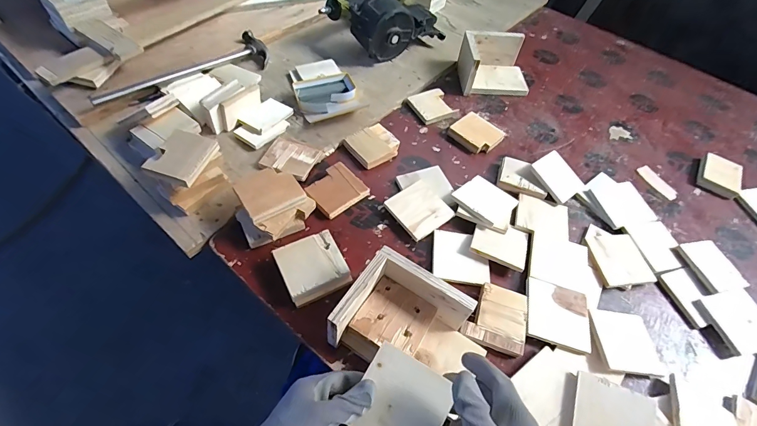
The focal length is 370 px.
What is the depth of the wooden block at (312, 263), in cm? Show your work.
Edge pixels: (283, 280), (342, 255)
Actual size parallel to the image plane ≈ 9.7 cm
Size in the image = sqrt((342 - 283)^2 + (280 - 255)^2) = 64 px
Depth = focal length * actual size / size in the image = 370 * 9.7 / 64 = 56.1 cm
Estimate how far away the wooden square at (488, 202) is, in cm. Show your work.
Edge pixels: (457, 189), (509, 222)
Actual size parallel to the image plane ≈ 11.2 cm
Size in the image = sqrt((509 - 457)^2 + (222 - 189)^2) = 62 px
Depth = focal length * actual size / size in the image = 370 * 11.2 / 62 = 66.8 cm
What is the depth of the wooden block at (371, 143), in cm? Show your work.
Edge pixels: (352, 156), (394, 136)
Actual size parallel to the image plane ≈ 9.2 cm
Size in the image = sqrt((394 - 352)^2 + (156 - 136)^2) = 47 px
Depth = focal length * actual size / size in the image = 370 * 9.2 / 47 = 72.4 cm
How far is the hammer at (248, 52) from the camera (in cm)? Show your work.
Edge pixels: (91, 96), (269, 59)
Actual size parallel to the image plane ≈ 38.5 cm
Size in the image = sqrt((269 - 91)^2 + (96 - 59)^2) = 182 px
Depth = focal length * actual size / size in the image = 370 * 38.5 / 182 = 78.3 cm
